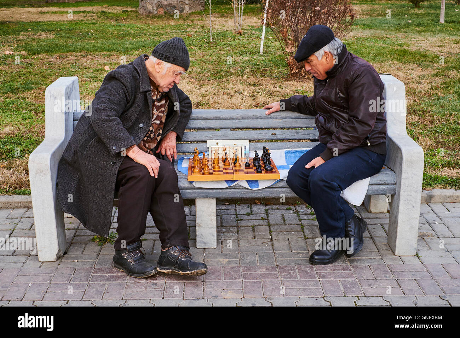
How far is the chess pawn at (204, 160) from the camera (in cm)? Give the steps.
Edge pixels: (204, 152), (203, 167)
Actual size: about 12.2 cm
Apparent size = sqrt((204 - 203)^2 + (167 - 152)^2) = 15 px
Focal length: about 480 px
Depth = focal length * actual size / apparent size = 480 * 12.2 / 15 = 390.4 cm
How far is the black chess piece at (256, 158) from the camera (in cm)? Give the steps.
Edge pixels: (256, 150), (253, 166)
Actual size: about 13.6 cm
Apparent size = sqrt((256 - 253)^2 + (166 - 150)^2) = 16 px
Depth = focal length * actual size / apparent size = 480 * 13.6 / 16 = 408.0 cm
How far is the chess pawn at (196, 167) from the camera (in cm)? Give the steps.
Edge pixels: (196, 159), (196, 174)
Actual size: about 12.2 cm
Apparent size = 174 - 159 = 15 px
Depth = focal length * actual size / apparent size = 480 * 12.2 / 15 = 390.4 cm
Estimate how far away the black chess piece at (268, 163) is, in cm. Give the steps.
Edge pixels: (266, 153), (270, 171)
Actual size: about 15.1 cm
Apparent size = sqrt((270 - 266)^2 + (171 - 153)^2) = 18 px
Depth = focal length * actual size / apparent size = 480 * 15.1 / 18 = 402.7 cm
